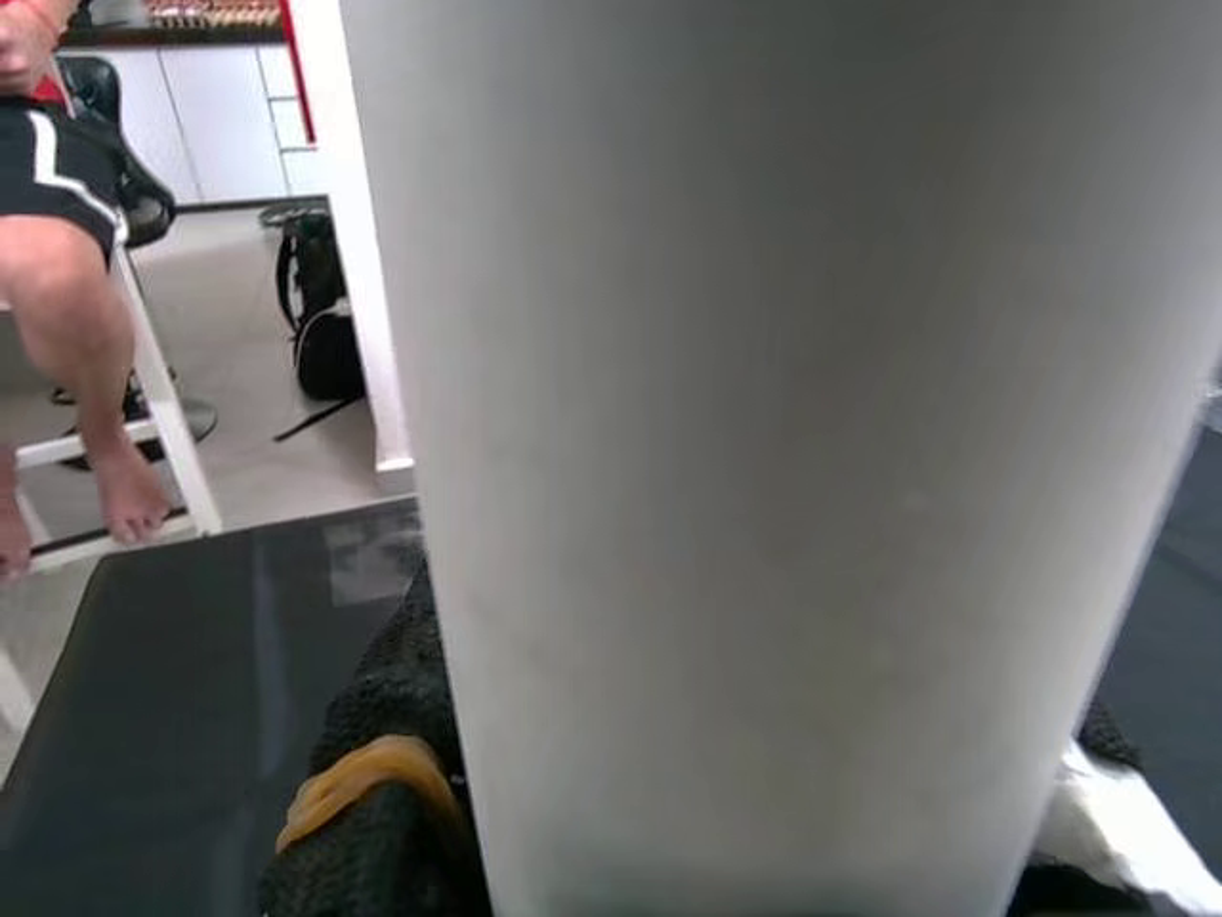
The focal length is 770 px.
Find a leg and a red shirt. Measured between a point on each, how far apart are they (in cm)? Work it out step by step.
Leg: at (73, 325), depth ~ 89.2 cm
Red shirt: at (52, 96), depth ~ 96.9 cm
Offset across the image ~ 31.0 cm
Depth offset = 96.9 - 89.2 = 7.7 cm
Straight-line distance = sqrt(offset across the image**2 + depth offset**2) = sqrt(31.0**2 + 7.7**2) = 31.9 cm
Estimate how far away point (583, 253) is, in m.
0.05
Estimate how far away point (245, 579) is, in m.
0.28
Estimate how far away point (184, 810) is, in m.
0.20
